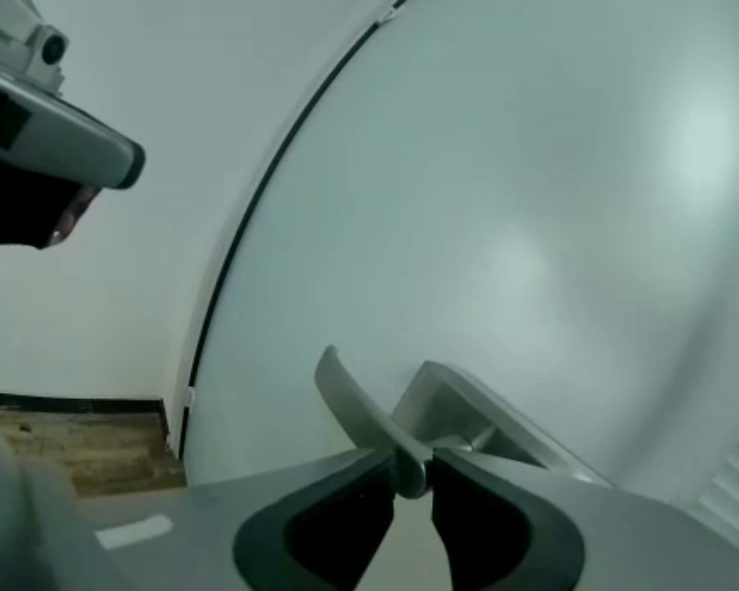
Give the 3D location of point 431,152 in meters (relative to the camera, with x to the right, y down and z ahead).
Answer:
(0.081, -0.205, 0.339)

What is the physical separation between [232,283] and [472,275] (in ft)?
2.082

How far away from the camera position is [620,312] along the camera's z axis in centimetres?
15.6

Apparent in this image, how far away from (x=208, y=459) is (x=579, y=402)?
0.917 m

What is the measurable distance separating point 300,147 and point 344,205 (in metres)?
0.291

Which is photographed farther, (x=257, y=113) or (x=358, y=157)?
(x=257, y=113)

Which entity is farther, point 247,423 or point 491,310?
point 247,423

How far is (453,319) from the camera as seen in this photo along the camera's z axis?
26.0cm

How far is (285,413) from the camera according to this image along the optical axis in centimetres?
42.1

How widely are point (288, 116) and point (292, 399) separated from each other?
73.4 centimetres

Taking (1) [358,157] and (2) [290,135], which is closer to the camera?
(1) [358,157]

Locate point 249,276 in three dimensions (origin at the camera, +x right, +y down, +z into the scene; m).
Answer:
(-0.292, -0.049, 0.617)

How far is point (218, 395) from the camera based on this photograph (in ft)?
2.047

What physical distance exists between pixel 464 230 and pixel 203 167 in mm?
746

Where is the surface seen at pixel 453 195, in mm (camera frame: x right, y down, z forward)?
(100, -126, 298)

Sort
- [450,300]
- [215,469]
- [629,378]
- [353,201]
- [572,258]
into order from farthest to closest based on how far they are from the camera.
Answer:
[215,469], [353,201], [450,300], [572,258], [629,378]

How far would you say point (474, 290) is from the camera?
0.253m

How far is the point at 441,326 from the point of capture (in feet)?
0.878

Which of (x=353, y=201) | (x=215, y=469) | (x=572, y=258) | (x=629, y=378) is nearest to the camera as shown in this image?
(x=629, y=378)

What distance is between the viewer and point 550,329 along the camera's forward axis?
0.635 feet

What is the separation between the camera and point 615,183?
0.577 ft

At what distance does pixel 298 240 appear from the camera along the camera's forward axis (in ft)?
1.653

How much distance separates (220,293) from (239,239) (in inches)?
6.45
